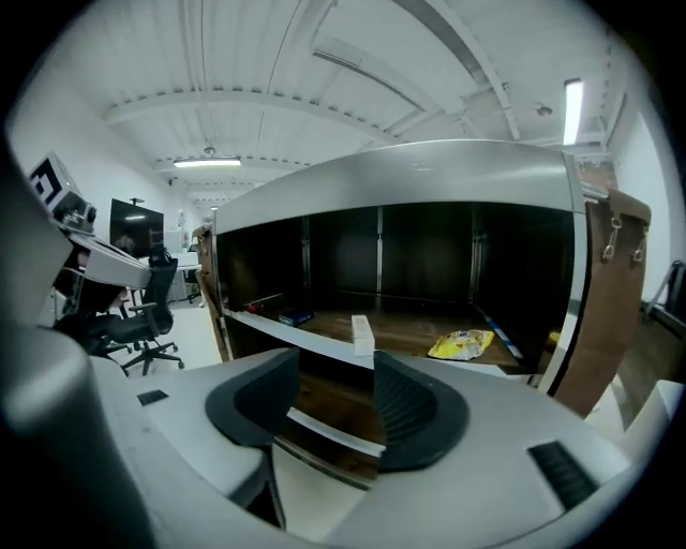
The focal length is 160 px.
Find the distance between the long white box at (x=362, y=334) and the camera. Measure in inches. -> 10.4
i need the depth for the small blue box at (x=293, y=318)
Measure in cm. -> 35.3
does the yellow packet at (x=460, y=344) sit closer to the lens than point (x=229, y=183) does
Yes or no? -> Yes.
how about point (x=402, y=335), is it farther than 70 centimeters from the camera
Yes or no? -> No.
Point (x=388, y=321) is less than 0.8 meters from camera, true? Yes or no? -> Yes.
